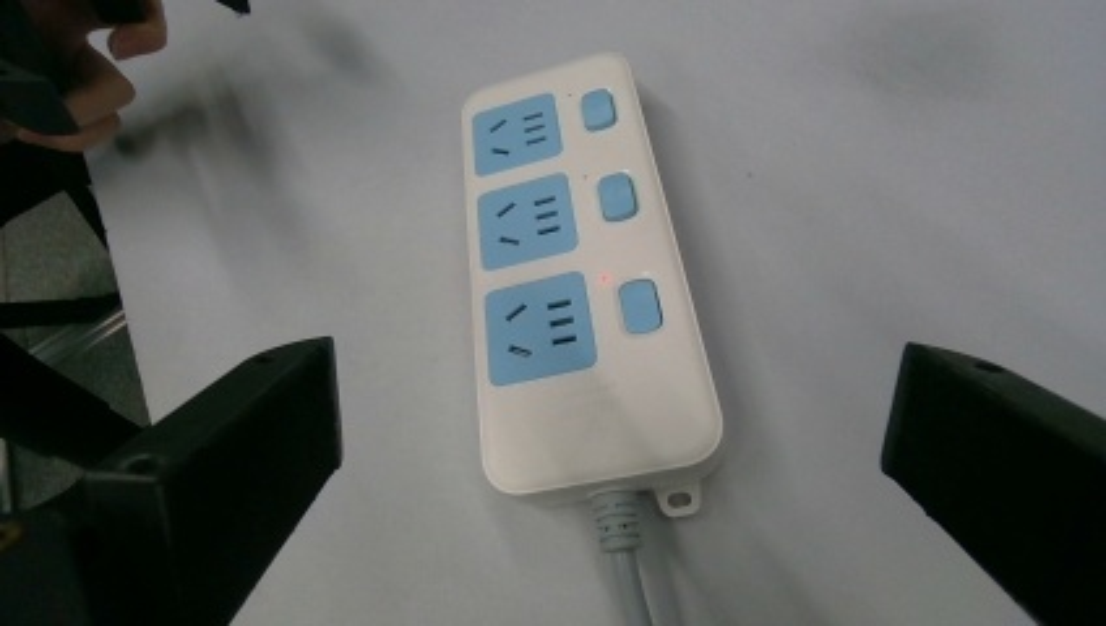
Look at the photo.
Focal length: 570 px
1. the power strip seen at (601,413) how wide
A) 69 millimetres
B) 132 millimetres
A) 69 millimetres
